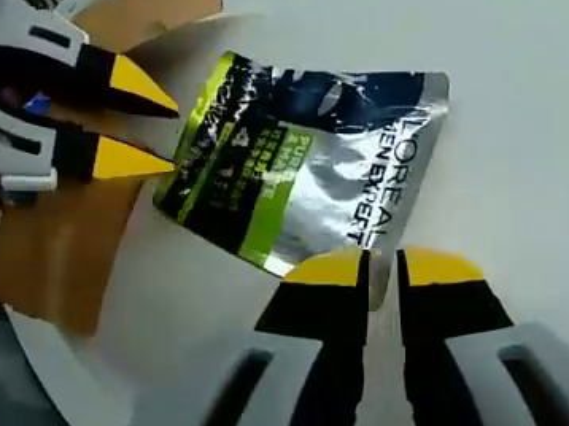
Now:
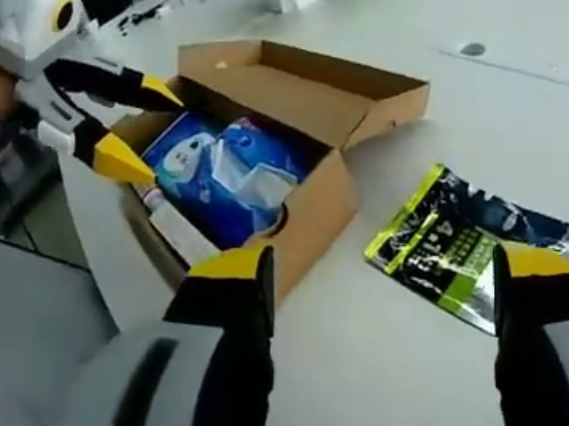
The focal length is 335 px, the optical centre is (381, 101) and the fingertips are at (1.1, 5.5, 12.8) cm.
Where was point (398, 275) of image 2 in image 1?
[190, 223]
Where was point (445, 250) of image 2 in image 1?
[241, 166]
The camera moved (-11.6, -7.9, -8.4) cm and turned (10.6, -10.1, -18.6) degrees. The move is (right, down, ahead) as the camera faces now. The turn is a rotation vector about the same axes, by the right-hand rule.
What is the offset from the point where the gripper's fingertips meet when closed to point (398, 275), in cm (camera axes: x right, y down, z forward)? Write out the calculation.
Match in image 1: (190, 223)
Lens distortion: too large to triangulate
Depth ~ 25.1 cm
Right of the camera ~ 1.4 cm
Down from the camera ~ 14.4 cm
From the fingertips = (right, down, depth) - fingertips = (1.4, 14.4, 25.1) - (1.1, 5.5, 12.8) = (0.3, 8.9, 12.3) cm
Between the fingers? no
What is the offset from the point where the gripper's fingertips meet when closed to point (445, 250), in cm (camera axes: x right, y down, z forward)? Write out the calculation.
Match in image 1: (241, 166)
Lens distortion: too large to triangulate
Depth ~ 26.2 cm
Right of the camera ~ 5.5 cm
Down from the camera ~ 12.7 cm
From the fingertips = (right, down, depth) - fingertips = (5.5, 12.7, 26.2) - (1.1, 5.5, 12.8) = (4.4, 7.2, 13.4) cm
Between the fingers? no
